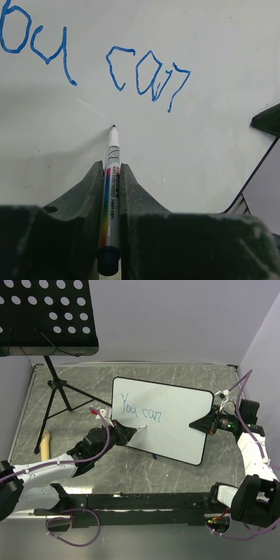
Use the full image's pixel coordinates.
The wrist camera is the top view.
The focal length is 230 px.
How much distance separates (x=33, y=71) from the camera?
0.16 meters

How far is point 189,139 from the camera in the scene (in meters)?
0.26

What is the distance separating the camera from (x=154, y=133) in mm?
231

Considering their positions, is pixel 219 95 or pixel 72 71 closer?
pixel 72 71

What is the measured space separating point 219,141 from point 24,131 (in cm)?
21.3

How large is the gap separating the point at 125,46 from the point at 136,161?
4.54 inches

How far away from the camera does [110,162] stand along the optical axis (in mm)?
142

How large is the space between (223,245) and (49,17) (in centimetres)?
16.3

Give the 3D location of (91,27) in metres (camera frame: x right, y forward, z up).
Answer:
(-0.034, 0.159, 0.080)

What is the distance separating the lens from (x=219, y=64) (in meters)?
0.22

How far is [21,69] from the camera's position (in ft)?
0.50

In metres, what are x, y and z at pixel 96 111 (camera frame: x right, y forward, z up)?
(-0.037, 0.194, 0.024)

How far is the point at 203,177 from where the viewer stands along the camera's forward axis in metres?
0.30

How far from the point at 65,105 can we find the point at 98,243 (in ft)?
0.40

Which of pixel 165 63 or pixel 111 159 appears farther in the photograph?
pixel 165 63

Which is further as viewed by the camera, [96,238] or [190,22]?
[190,22]

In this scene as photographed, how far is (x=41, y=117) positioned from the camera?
176 mm
